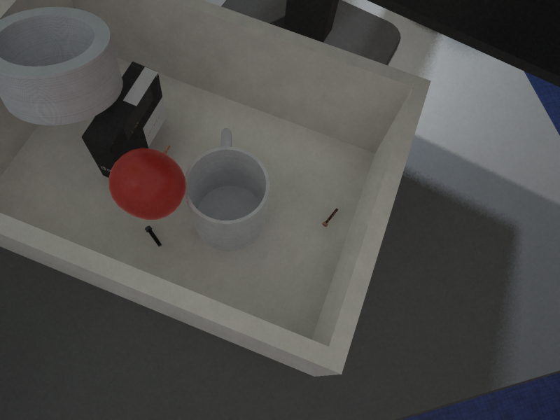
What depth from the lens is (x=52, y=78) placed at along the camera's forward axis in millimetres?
321

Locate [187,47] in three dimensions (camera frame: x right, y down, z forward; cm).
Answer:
(-9.5, -16.8, 43.8)

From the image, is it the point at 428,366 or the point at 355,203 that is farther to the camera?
the point at 355,203

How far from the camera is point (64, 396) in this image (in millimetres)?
368

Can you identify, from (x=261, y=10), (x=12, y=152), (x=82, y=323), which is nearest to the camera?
(x=82, y=323)

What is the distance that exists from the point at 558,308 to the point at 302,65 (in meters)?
0.35

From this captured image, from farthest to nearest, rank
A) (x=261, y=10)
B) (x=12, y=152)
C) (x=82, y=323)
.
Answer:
1. (x=261, y=10)
2. (x=12, y=152)
3. (x=82, y=323)

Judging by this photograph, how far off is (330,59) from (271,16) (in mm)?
199

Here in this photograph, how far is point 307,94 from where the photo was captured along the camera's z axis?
43.4cm

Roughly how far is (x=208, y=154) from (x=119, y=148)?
0.09 m

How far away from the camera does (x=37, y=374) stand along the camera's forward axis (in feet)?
1.23

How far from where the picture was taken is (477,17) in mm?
394

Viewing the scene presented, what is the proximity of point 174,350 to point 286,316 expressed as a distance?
0.11m

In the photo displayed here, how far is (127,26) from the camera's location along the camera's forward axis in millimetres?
444

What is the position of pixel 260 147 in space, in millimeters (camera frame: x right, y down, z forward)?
(-22, -70, 472)

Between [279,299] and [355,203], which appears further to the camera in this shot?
[355,203]

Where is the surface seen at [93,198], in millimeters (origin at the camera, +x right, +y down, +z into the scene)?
(-191, -12, 435)

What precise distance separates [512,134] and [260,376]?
402mm

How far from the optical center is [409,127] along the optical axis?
0.36 m

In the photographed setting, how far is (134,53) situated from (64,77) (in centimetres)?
17.5

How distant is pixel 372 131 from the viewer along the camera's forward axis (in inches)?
17.66

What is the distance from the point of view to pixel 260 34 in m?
0.39

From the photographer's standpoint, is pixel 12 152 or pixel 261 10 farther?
pixel 261 10
